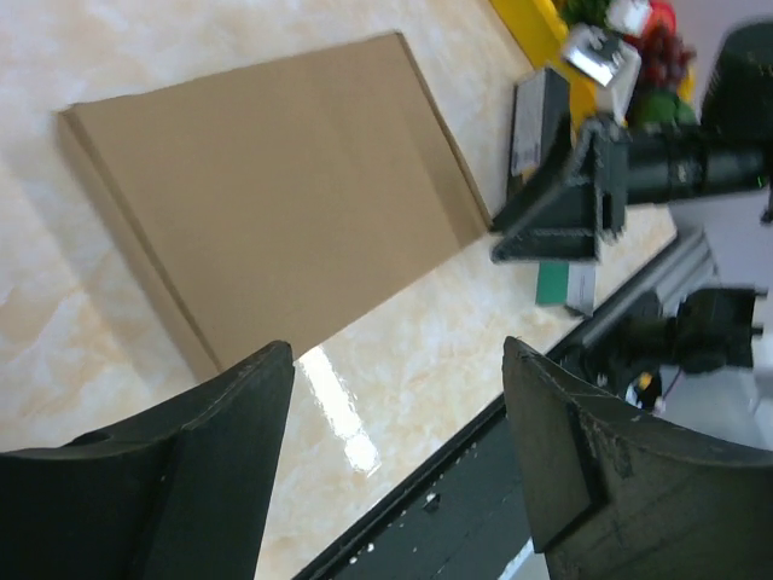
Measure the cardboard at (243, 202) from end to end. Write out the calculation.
Actual span ≈ 26.7 cm
Opposite edges: (127, 260), (435, 107)
Span in pixels = √((435 − 127)² + (260 − 107)²) = 344 px
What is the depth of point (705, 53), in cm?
67.1
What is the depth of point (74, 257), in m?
0.295
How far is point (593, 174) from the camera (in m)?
0.330
